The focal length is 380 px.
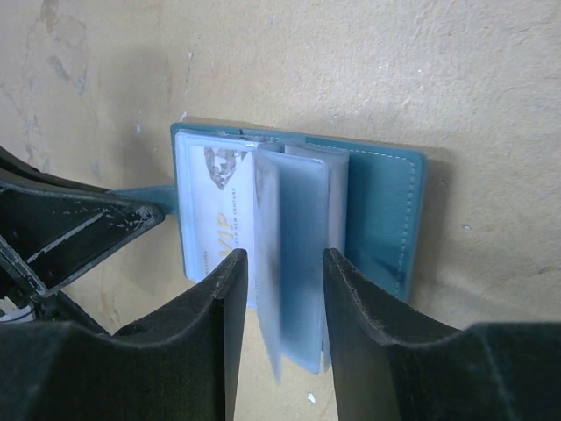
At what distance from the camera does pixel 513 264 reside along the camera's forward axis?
0.438 ft

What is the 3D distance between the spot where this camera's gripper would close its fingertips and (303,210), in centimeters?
2.0

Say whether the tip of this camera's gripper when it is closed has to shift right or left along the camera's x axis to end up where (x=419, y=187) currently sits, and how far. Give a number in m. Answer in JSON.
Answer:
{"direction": "right", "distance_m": 0.051}

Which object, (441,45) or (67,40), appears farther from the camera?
(67,40)

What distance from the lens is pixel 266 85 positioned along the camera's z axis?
0.188 metres

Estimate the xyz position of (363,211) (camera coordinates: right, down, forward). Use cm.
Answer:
(3.5, 0.1, 15.9)

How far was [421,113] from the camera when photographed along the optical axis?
0.143 m

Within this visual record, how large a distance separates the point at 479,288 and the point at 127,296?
0.303 metres

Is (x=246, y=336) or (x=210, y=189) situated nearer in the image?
(x=210, y=189)

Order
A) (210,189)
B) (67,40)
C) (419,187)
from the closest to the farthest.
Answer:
(419,187)
(210,189)
(67,40)

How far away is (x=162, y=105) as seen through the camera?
0.247m

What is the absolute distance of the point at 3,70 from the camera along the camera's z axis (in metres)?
0.420

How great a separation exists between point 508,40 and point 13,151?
52.1cm

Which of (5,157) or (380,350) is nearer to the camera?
(380,350)

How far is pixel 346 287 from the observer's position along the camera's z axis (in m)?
0.100

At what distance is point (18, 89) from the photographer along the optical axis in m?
0.402

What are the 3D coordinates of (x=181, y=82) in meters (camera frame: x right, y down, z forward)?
(-0.059, -0.076, 0.229)

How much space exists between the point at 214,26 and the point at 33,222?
0.493 ft

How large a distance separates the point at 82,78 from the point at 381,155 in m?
0.266

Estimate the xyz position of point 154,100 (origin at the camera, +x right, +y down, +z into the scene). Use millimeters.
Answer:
(-82, -72, 251)

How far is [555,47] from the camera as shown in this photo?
0.113m

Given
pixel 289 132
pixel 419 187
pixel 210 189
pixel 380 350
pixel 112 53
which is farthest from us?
pixel 112 53

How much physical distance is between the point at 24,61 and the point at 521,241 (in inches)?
17.46

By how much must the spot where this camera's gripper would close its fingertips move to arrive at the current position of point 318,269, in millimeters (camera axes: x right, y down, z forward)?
(14, 6, 5)

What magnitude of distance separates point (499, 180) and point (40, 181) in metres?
0.239

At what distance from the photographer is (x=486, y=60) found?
0.412 feet

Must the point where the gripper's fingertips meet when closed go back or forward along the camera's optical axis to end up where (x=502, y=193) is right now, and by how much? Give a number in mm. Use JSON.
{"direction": "back", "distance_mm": 19}
